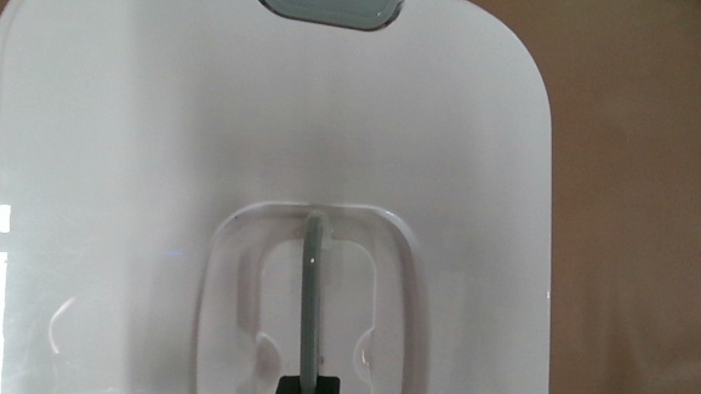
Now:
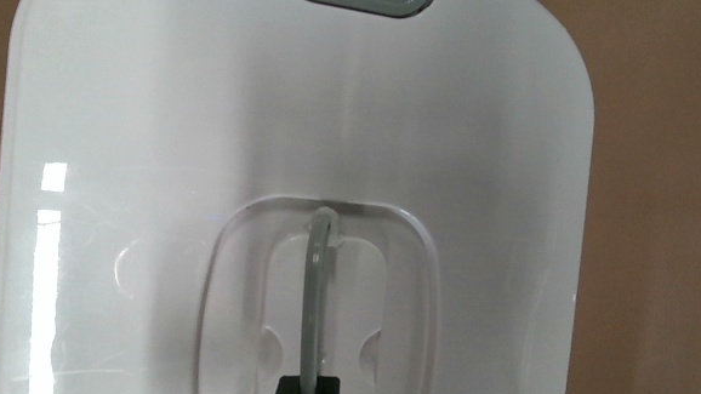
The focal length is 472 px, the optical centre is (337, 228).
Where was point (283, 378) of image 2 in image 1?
on the gripper
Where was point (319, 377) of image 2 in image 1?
on the gripper
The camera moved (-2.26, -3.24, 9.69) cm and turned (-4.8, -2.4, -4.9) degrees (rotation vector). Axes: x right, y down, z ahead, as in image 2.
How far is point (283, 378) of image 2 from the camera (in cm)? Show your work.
Same point in image 1: it moves with the camera, so can't triangulate
Depth by eye ~ 15.7 cm
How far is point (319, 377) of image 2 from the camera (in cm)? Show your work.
Same point in image 1: it moves with the camera, so can't triangulate
Depth by eye ~ 15.7 cm
